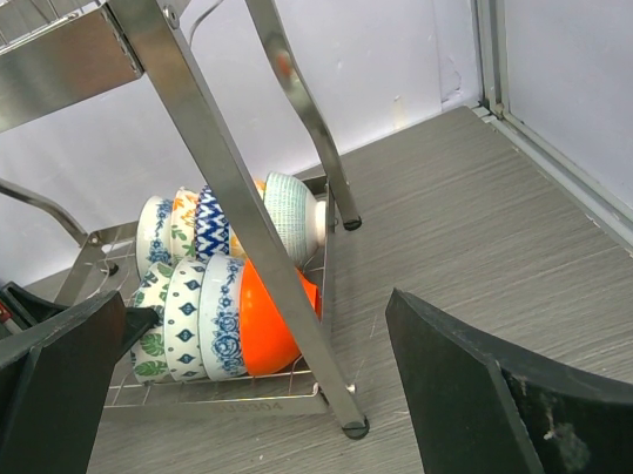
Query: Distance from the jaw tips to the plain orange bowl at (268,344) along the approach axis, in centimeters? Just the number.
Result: 9.5
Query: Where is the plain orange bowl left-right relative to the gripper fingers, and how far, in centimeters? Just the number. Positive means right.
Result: 0.9
